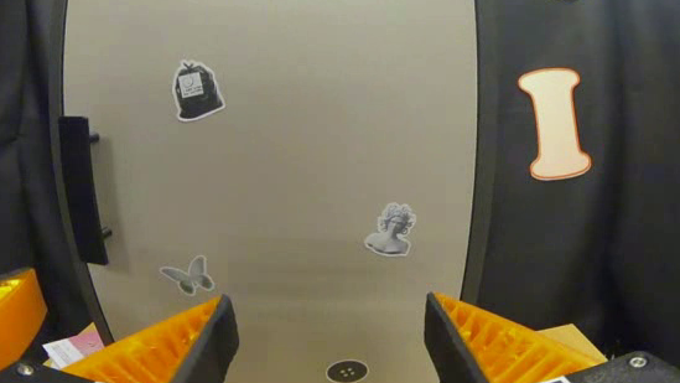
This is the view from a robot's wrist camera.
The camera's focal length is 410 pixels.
Work out which of the handle near (81, 191) and point (531, 262) is closer to the camera. Going with the handle near (81, 191).
Find the distance between point (271, 60) and the camera. No need to be exact. It's roughly 28 cm from the lens.
Which is farther away in this picture, point (612, 139) or point (352, 125)? It's point (612, 139).
